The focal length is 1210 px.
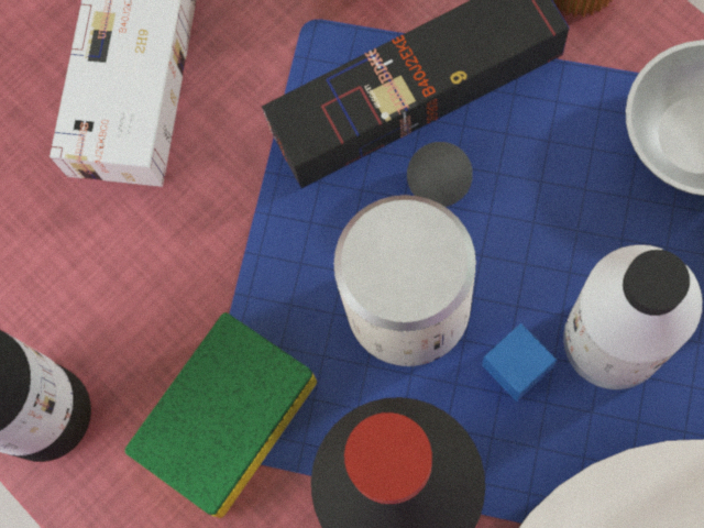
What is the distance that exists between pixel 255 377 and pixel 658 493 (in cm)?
23.7

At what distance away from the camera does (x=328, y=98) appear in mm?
732

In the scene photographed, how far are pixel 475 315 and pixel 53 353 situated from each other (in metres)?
0.262

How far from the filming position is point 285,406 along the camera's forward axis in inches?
27.28

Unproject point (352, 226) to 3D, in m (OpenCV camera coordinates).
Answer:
(0.000, -0.020, 0.638)

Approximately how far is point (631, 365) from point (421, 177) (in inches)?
6.66

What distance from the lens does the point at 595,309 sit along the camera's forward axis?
619mm

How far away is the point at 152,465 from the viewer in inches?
27.12

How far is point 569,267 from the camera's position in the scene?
73.7 centimetres

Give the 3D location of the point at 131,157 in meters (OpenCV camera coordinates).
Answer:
(-0.135, -0.065, 0.734)

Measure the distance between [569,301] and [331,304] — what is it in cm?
14.4

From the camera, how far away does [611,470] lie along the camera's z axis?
68.2 centimetres

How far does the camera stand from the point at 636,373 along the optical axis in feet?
2.175

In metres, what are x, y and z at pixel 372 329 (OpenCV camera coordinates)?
(0.011, 0.035, 0.642)

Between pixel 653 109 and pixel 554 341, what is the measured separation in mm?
158

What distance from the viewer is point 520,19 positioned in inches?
29.00

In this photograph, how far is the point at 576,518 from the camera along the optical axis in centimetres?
68.2

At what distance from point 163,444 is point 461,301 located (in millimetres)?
196
